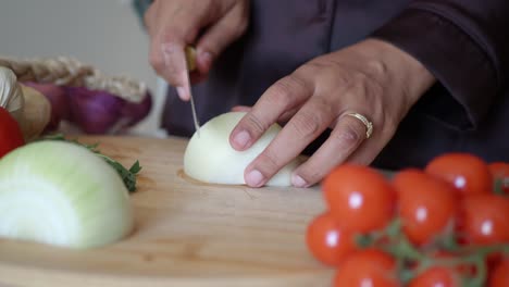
Which is farther away in this picture, the peeled onion at pixel column 225, row 158 or the knife? Tell me briefly.
Looks like the knife.
what depth is the red tomato at pixel column 359, row 198 at
[inches] Tell me briefly.
Estimated at 17.0 inches.
Need the closer of pixel column 87, row 179 and pixel column 216, row 148 to the camera. Tell me briefly.
Closer: pixel column 87, row 179
Give me the depth of pixel column 69, row 112. [inches] Tell me briefly.
Roughly 32.5 inches from the viewpoint.
Guess how far pixel column 286, row 184 is from the lens. [inches] Tell me briefly.
About 24.8 inches from the camera.
What's the length of the vector from the knife at pixel column 190, row 69 to the red tomato at pixel column 359, row 198, in inches? Answer in a sentence.
My estimate is 13.9 inches.
Can you estimate how far the peeled onion at pixel column 225, row 158 is from pixel column 69, row 112, in inches? Tell me briefly.
Roughly 10.1 inches.
